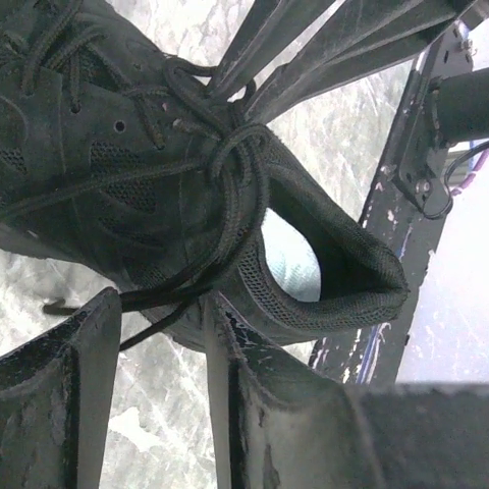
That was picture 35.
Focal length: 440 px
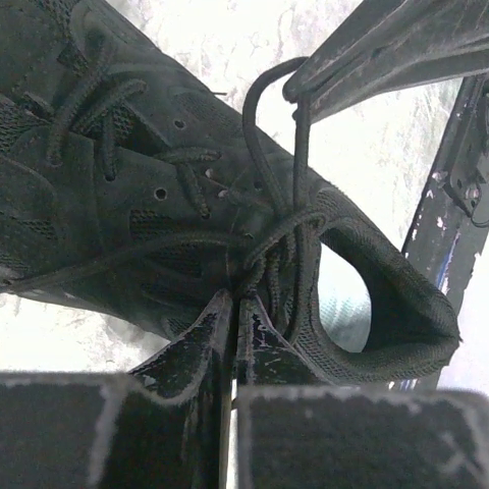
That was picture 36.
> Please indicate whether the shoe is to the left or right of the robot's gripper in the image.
Left.
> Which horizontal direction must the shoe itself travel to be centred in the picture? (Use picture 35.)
Right.
